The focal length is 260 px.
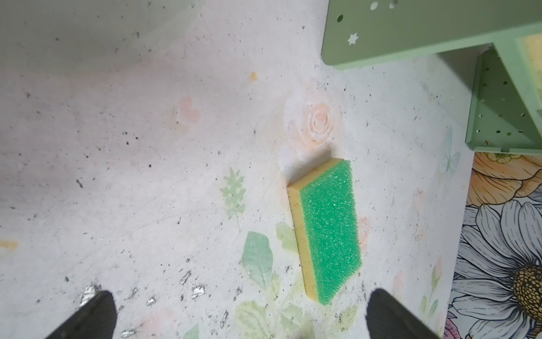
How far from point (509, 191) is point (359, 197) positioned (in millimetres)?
551

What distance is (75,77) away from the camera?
0.118m

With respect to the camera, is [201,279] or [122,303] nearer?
[122,303]

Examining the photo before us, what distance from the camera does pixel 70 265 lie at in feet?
0.417

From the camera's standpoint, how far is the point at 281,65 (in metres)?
0.211

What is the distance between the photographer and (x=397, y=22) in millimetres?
194

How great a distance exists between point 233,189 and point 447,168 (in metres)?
0.487

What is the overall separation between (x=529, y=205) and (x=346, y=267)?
60.1 centimetres

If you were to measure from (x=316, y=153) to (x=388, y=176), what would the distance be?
0.511 feet

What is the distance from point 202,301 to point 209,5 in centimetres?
19.1

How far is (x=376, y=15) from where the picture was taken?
0.678 feet

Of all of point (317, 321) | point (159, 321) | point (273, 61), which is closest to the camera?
point (159, 321)

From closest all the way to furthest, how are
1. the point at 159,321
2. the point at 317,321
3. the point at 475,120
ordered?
the point at 159,321, the point at 317,321, the point at 475,120

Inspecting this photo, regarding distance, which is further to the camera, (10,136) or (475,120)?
(475,120)

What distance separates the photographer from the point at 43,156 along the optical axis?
113mm

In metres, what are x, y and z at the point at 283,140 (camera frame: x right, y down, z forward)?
(0.009, -0.024, 0.223)

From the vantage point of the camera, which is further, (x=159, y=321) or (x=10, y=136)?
(x=159, y=321)

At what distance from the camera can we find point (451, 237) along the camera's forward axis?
595mm

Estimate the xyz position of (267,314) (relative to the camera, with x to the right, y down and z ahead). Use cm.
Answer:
(-0.5, 12.0, 23.6)

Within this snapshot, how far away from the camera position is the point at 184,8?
15.1 centimetres

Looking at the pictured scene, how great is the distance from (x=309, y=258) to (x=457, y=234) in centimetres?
53.0

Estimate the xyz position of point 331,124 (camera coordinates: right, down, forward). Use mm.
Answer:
(59, -43, 267)

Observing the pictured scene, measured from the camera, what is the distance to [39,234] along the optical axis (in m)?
0.116
